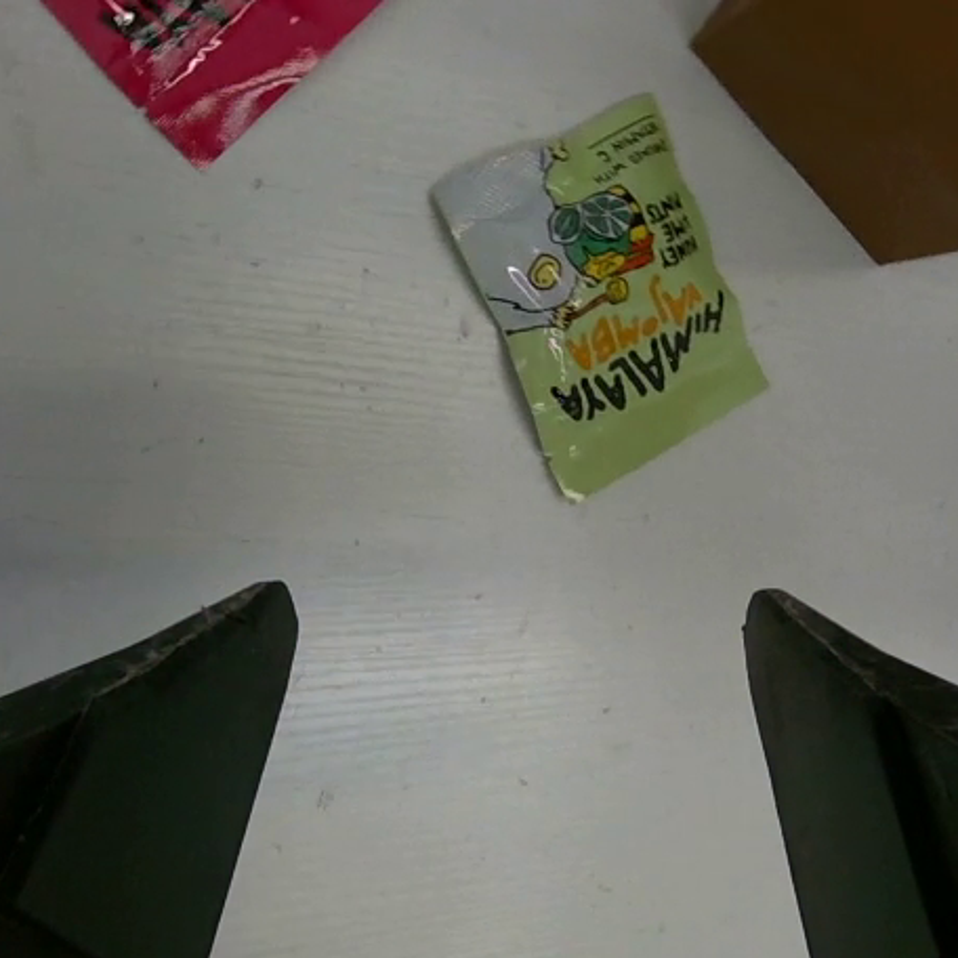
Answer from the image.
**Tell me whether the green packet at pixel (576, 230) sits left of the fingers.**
Nope.

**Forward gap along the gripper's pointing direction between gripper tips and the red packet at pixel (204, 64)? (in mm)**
Around 143 mm to go.

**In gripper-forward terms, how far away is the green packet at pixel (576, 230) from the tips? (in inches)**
That'd be 5.7 in.

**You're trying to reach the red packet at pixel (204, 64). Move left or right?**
That's left.

